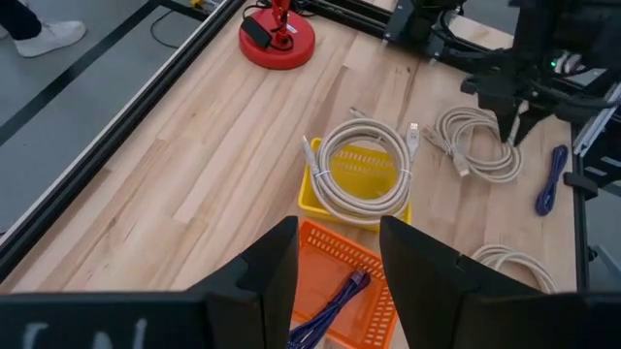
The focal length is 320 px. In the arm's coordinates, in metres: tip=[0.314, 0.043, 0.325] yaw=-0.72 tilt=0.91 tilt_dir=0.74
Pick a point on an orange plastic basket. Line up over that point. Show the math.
Orange plastic basket: at (333, 256)
Where the gripper would land: (283, 332)
Gap right in the picture: about 0.062 m
Gap up in the picture: about 0.096 m
Picture right, in the arm's axes = (cos(yaw), sin(yaw)) = (cos(-0.72), sin(-0.72)) = (0.752, -0.659)
Picture up, in the arm's axes = (-sin(yaw), cos(yaw)) = (0.659, 0.752)
Move = gap right * picture right + gap up * picture up = 0.062 * (0.752, -0.659) + 0.096 * (0.659, 0.752) = (0.110, 0.031) m
Goal = tip + move = (0.314, 0.043) + (0.110, 0.031) = (0.424, 0.074) m
Distance to move = sqrt(0.110^2 + 0.031^2) = 0.114 m
Already lined up (within 0.02 m)? 0.114 >= 0.02, so no
